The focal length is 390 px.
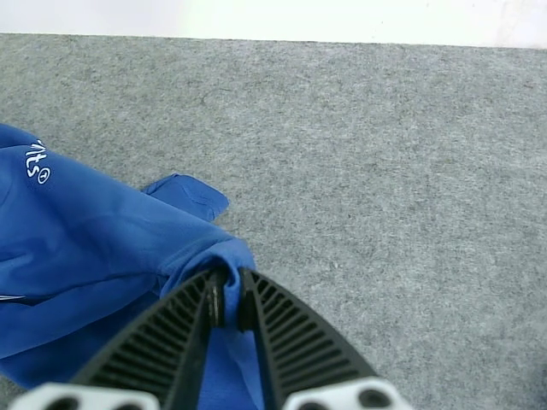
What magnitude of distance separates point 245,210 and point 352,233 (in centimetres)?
8.7

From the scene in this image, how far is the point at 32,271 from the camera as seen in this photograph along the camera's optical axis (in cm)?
21.4

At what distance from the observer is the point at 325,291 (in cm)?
28.1

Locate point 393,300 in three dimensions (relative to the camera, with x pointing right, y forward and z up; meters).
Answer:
(0.090, 0.277, -0.071)

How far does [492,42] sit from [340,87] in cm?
17.7

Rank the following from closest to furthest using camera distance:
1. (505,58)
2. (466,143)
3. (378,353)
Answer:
(378,353) → (466,143) → (505,58)

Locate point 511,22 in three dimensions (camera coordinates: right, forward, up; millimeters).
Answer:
(248, 393, 181)

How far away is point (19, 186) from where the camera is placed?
8.98 inches

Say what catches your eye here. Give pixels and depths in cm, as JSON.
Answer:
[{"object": "blue shirt", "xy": [86, 248], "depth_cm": 20.7}]

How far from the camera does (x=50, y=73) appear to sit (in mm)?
391

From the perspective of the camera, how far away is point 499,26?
39.7 cm

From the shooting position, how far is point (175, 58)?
402 mm

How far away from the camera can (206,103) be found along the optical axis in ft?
1.221

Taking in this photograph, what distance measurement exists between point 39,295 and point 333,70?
32.2 centimetres

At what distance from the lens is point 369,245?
29.8cm

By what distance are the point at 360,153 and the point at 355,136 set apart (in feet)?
0.064

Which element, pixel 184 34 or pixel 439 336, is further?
pixel 184 34

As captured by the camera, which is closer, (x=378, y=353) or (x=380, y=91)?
(x=378, y=353)
